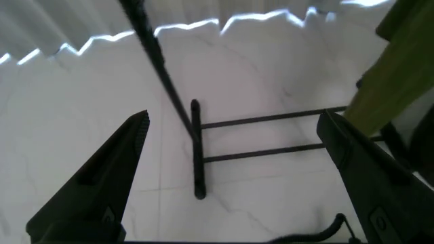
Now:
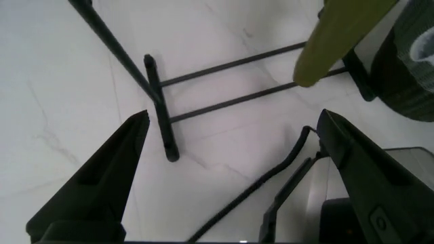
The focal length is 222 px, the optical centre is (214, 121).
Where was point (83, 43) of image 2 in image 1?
[145, 83]
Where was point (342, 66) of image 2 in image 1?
[378, 135]
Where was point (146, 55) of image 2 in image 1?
[193, 100]
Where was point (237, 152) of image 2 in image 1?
[262, 201]
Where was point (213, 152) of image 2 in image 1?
[238, 197]
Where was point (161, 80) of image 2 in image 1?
[202, 123]
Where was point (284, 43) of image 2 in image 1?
[320, 105]
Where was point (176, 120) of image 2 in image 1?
[209, 160]
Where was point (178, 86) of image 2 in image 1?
[216, 131]
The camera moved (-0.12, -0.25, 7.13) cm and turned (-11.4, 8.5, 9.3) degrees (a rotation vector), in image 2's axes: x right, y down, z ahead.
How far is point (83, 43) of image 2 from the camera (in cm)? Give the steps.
Same point in image 1: (145, 83)
Lens distortion: small
Without the rotation = (145, 83) rotated by (11.4, -8.5, -9.3) degrees = (92, 48)
Shift in x = 92 − 83 = 9 px, too small to triangulate
Depth ≈ 86.9 cm
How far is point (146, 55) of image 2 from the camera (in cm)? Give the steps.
Same point in image 1: (193, 100)
Lens distortion: small
Without the rotation = (193, 100) rotated by (11.4, -8.5, -9.3) degrees = (150, 60)
Shift in y = 60 − 55 = 5 px, too small to triangulate
Depth ≈ 80.8 cm
